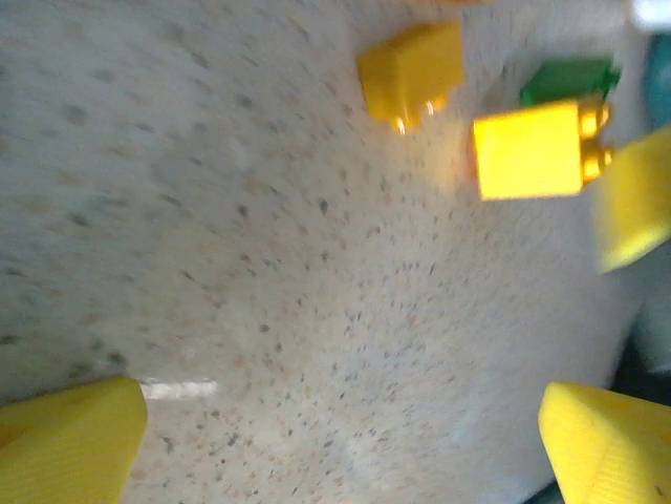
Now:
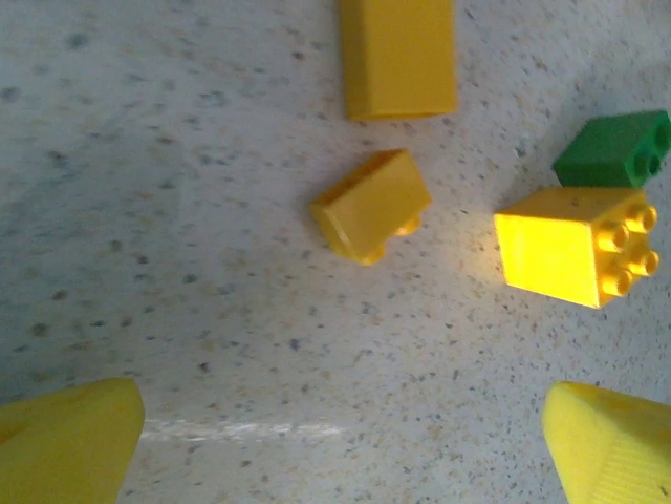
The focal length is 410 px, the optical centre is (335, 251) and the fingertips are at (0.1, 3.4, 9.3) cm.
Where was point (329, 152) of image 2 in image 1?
[380, 7]
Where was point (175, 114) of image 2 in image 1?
out of view
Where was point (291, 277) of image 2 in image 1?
[332, 132]
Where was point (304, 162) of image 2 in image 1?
[360, 7]
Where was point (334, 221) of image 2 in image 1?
[400, 65]
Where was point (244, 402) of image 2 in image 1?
[273, 260]
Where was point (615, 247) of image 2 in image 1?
[595, 131]
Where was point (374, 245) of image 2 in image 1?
[415, 108]
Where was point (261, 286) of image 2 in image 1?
[306, 132]
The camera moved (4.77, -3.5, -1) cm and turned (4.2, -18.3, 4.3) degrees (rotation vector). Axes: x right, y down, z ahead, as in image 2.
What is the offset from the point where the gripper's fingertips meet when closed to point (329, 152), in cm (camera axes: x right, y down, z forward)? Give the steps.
In image 1: (380, 7)
Lens distortion: small
Corrected for the turn = (380, 7) rotated by (-4.2, 18.3, -4.3) degrees = (498, 20)
Shift in x = 498 - 329 = 169 px
Pixels from centre = 498 - 335 = 163 px
Depth = (focal length * move right - pixels from centre * move ahead) / shift = (410 * 4.77 - 163 * (-1)) / 169 = (1955.7 - (-163)) / 169 = 2118.7 / 169 = 12.5 cm
Right of the camera = (x - centre x) * depth / focal length = (329 - 335) * 12.5 / 410 = -0.2 cm
Down from the camera = (y - centre y) * depth / focal length = (152 - 251) * 12.5 / 410 = -3.0 cm
From the fingertips = (right, down, depth) - fingertips = (-0.2, -3.0, 12.5) - (0.1, 3.4, 9.3) = (-0.3, -6.4, 3.2) cm
Between the fingers? no
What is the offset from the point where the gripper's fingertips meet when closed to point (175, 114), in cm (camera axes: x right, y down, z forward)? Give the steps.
In image 1: out of view, so can't triangulate
Estimated depth ≈ 10.3 cm
Right of the camera = (x - centre x) * depth / focal length = (175 - 335) * 10.3 / 410 = -4.0 cm
Down from the camera = (y - centre y) * depth / focal length = (114 - 251) * 10.3 / 410 = -3.4 cm
From the fingertips = (right, down, depth) - fingertips = (-4.0, -3.4, 10.3) - (0.1, 3.4, 9.3) = (-4.1, -6.8, 1.0) cm
Between the fingers? no
